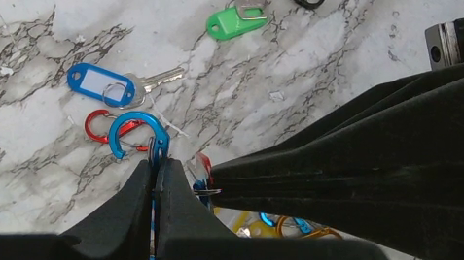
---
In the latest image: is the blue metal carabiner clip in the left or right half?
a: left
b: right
a

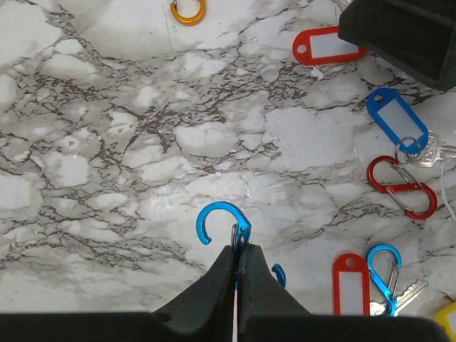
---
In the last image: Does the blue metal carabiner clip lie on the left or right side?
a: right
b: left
a

